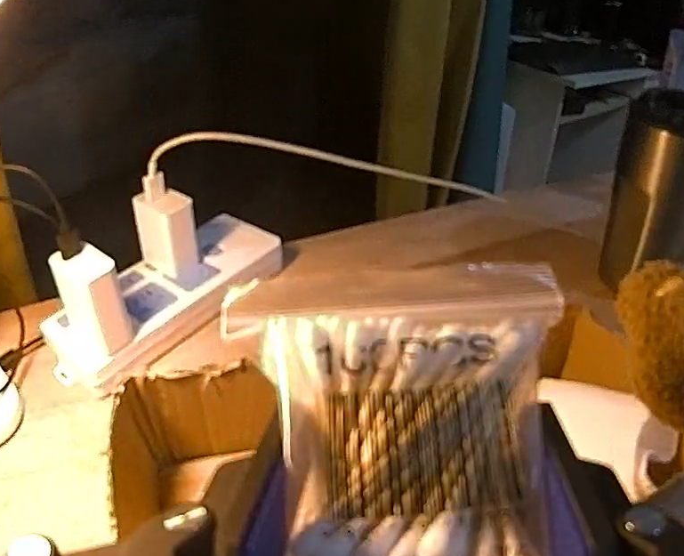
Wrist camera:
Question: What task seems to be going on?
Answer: A gripper seems to be picking up or moving a clear bag of cotton swabs near a cardboard box.

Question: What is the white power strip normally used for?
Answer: Powering several devices

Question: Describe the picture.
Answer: A clear bag of cotton swabs is held up by a gripper over a table with a cardboard box, a white power strip with two chargers, a dark metallic cylinder and something brown and fuzzy.

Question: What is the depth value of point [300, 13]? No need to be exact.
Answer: Point [300, 13] is at a depth of 914 millimeters.

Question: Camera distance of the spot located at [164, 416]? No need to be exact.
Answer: In this image, the depth of the spot located at [164, 416] is roughly 264 millimeters.

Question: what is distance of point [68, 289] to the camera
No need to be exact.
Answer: Relative to the camera, point [68, 289] sits at a depth of 302 millimeters.

